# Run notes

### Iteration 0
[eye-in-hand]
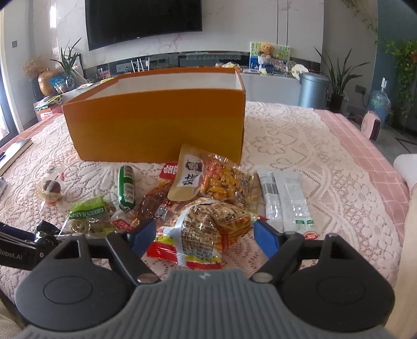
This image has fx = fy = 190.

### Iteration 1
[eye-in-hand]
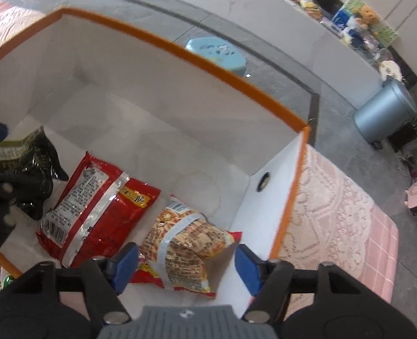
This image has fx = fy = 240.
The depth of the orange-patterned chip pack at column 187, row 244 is 0.176 m.
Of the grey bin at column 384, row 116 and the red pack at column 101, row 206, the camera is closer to the red pack.
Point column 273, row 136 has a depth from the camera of 0.224 m.
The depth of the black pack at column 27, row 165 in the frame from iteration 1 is 0.171 m.
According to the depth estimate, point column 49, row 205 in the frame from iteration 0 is 0.224 m from the camera.
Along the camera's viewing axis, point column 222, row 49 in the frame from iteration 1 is 0.845 m out.
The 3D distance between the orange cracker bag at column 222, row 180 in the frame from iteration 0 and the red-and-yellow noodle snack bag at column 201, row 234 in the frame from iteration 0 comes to 0.097 m.
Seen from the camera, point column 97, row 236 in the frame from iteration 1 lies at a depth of 0.185 m.
